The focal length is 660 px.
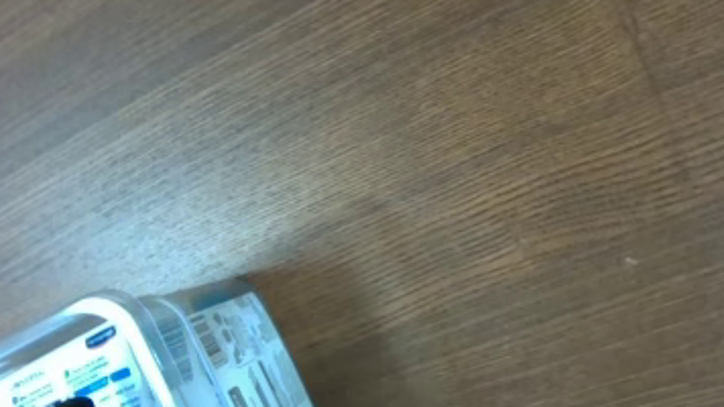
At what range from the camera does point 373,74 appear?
0.298 meters

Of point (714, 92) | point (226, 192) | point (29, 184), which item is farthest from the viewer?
point (29, 184)

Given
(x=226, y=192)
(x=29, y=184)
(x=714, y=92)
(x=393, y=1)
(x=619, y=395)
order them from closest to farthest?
1. (x=714, y=92)
2. (x=619, y=395)
3. (x=393, y=1)
4. (x=226, y=192)
5. (x=29, y=184)

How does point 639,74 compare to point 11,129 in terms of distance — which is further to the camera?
point 11,129

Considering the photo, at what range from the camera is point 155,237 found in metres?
0.343

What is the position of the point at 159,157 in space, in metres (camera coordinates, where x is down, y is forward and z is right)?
(-0.023, 0.339, -0.098)

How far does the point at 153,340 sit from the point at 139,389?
0.022m

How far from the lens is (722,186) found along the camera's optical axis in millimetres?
249

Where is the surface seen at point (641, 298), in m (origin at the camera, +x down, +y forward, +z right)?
(0.039, 0.264, 0.117)

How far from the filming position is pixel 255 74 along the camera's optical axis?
1.043 ft

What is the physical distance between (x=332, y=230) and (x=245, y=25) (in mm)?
106

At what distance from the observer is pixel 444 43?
0.936 ft

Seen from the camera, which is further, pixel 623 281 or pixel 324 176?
pixel 324 176

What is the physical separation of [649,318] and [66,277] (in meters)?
0.291

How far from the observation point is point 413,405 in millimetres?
302

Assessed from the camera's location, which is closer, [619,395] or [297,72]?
[619,395]

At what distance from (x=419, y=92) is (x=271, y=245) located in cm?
10.1

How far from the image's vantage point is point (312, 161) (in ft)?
1.019

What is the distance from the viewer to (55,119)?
35.9cm

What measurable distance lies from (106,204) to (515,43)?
22.0cm

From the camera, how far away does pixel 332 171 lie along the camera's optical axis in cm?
30.8

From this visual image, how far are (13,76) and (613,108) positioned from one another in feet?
1.002

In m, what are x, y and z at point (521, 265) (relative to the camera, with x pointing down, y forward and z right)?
(0.027, 0.280, 0.070)
